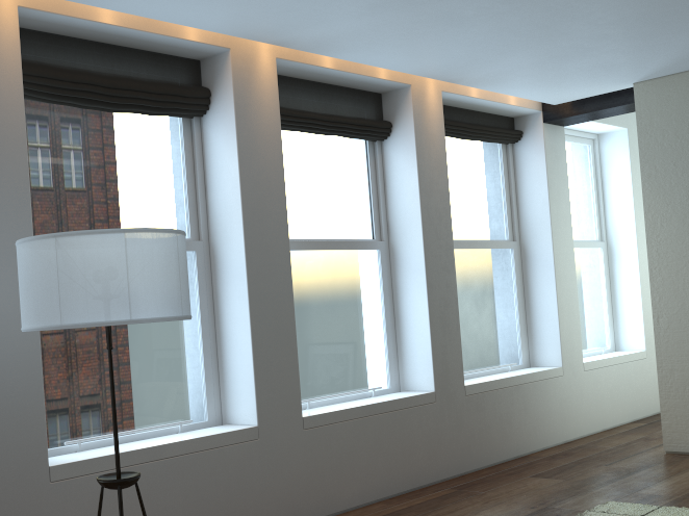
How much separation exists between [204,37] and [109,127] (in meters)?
0.78

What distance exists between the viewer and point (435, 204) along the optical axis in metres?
7.19

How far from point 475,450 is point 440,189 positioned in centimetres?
206

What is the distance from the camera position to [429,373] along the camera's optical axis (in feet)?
23.0

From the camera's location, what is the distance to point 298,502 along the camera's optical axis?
577 centimetres

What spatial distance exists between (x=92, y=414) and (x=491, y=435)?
11.8 feet

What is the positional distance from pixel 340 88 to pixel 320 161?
1.91 ft

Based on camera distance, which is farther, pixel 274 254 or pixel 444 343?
pixel 444 343

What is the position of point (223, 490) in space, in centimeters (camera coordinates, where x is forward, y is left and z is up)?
(532, 71, -136)

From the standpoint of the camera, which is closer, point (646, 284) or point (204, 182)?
point (204, 182)

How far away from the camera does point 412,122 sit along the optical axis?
708 centimetres

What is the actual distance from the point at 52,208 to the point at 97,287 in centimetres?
179

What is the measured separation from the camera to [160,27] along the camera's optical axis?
5294 mm

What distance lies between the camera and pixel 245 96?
226 inches

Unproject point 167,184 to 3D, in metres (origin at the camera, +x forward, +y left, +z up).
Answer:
(5.69, 1.10, 0.46)

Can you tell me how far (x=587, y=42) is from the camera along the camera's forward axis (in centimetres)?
631

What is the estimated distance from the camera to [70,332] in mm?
5024

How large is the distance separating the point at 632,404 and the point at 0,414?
6885 millimetres

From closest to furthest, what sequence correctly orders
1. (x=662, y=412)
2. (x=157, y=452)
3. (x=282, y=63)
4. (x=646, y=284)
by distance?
(x=157, y=452) < (x=282, y=63) < (x=662, y=412) < (x=646, y=284)

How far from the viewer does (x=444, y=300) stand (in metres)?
7.17

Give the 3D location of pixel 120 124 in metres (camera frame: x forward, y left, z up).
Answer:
(5.47, 1.34, 0.80)

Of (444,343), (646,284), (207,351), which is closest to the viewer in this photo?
(207,351)

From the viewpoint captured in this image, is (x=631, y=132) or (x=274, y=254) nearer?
(x=274, y=254)
